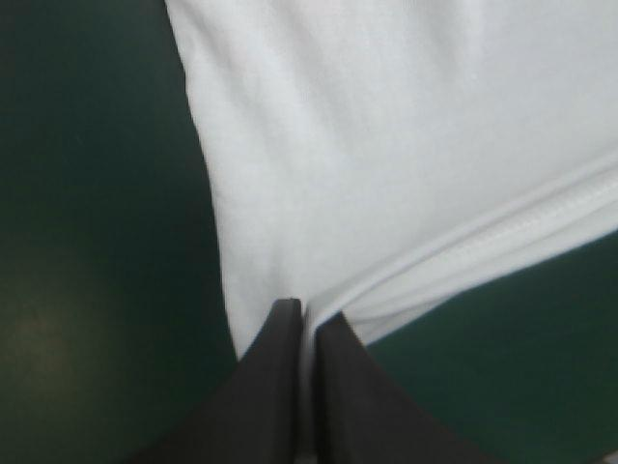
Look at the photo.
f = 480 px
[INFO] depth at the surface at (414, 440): 63 millimetres
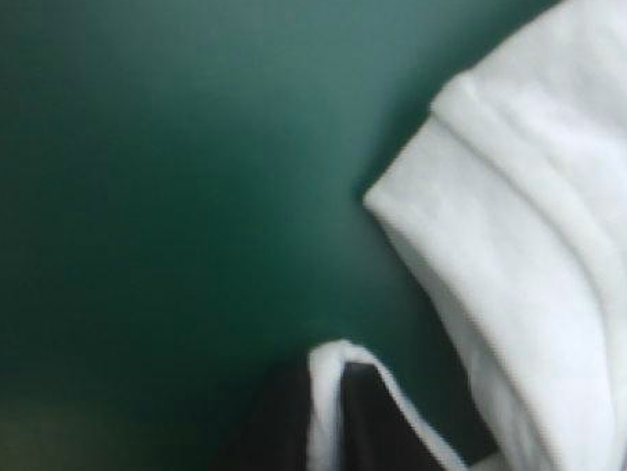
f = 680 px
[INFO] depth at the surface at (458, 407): 122 millimetres
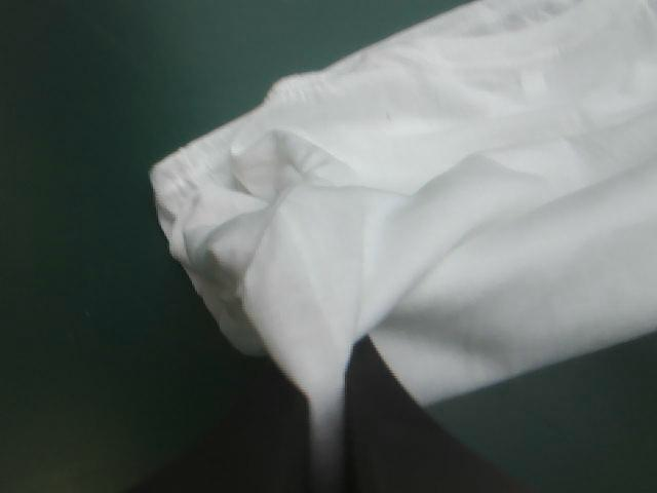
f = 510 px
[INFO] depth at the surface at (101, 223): 277 millimetres
